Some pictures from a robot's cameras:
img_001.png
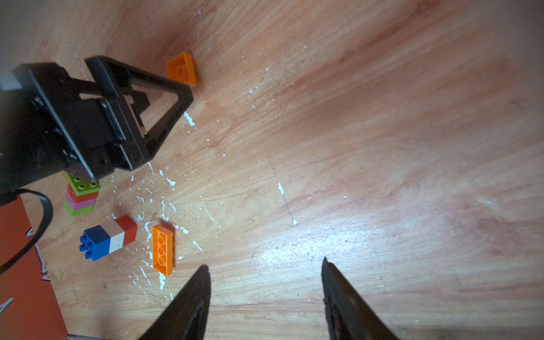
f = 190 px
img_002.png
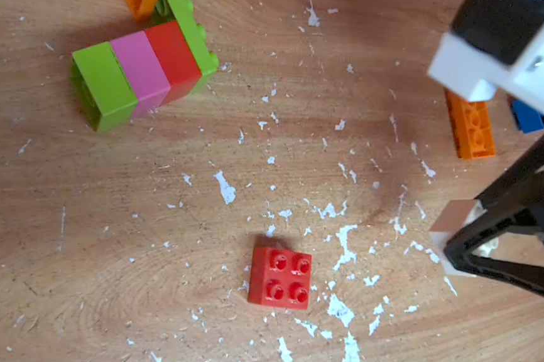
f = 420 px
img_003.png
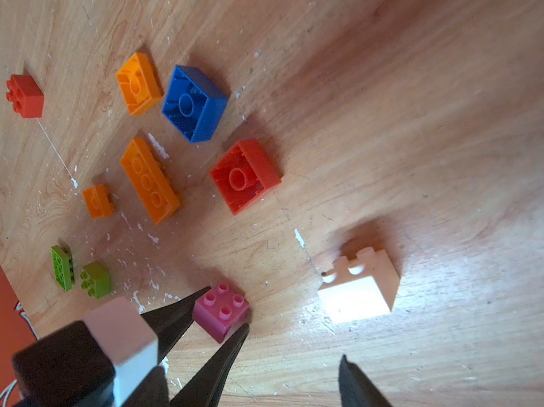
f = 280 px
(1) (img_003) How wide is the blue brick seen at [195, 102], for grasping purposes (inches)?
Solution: Somewhere near 1.5 inches.
